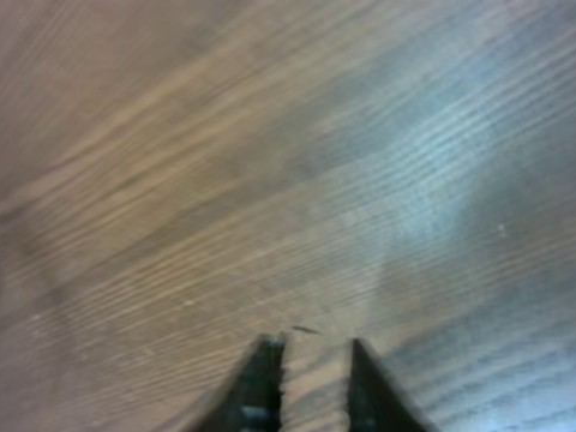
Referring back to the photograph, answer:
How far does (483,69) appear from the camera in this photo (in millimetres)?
145

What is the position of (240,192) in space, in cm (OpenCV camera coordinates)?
(-2.3, -1.2, 19.7)

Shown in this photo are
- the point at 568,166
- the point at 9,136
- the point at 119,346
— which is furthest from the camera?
the point at 9,136

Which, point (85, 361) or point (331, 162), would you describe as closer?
point (331, 162)

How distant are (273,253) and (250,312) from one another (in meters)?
0.033

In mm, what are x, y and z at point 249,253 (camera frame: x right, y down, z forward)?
(-19, 19, 197)

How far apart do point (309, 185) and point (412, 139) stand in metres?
0.050

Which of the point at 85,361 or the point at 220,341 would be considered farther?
the point at 85,361

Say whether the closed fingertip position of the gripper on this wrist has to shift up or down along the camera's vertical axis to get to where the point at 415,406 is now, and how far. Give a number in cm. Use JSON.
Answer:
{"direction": "down", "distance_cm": 4.7}

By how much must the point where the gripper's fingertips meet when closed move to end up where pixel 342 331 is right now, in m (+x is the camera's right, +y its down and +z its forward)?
(0.017, 0.018, 0.082)

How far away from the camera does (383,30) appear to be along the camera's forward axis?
0.162 metres

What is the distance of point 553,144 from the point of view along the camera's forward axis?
136mm

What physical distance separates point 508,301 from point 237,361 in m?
0.133

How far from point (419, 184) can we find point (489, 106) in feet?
0.131

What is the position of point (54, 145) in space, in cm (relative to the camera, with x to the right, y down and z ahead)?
(-14.7, -4.4, 25.7)

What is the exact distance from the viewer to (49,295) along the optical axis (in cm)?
26.5

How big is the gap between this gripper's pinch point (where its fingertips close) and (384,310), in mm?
81

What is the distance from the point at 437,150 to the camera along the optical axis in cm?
15.4

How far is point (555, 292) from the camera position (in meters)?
0.138

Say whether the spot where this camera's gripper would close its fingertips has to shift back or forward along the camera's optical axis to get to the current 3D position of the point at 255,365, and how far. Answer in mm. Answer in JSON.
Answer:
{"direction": "back", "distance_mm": 18}

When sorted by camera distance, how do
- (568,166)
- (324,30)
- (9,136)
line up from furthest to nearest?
1. (9,136)
2. (324,30)
3. (568,166)

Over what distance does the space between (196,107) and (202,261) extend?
80 mm

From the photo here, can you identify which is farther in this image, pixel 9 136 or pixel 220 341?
pixel 9 136

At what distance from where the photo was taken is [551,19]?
5.28 inches

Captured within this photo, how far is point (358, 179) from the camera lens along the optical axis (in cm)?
17.0

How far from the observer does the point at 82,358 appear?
0.254m

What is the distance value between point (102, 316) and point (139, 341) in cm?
3.2
